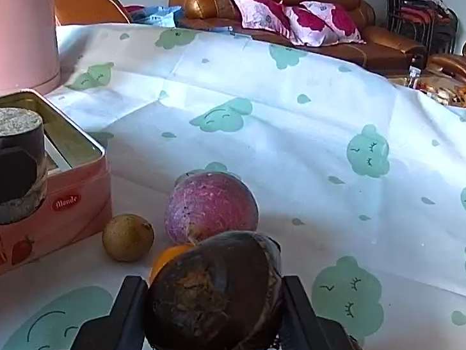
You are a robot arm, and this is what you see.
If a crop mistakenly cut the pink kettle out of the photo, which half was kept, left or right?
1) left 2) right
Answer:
2) right
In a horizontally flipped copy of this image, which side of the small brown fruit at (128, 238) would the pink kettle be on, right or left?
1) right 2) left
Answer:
1) right
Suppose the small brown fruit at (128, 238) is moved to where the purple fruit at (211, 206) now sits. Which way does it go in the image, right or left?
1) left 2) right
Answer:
2) right
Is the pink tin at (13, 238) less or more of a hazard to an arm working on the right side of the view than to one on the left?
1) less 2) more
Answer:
1) less
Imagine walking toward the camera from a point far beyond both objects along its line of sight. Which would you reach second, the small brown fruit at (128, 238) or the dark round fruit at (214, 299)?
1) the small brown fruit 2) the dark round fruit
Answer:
2) the dark round fruit
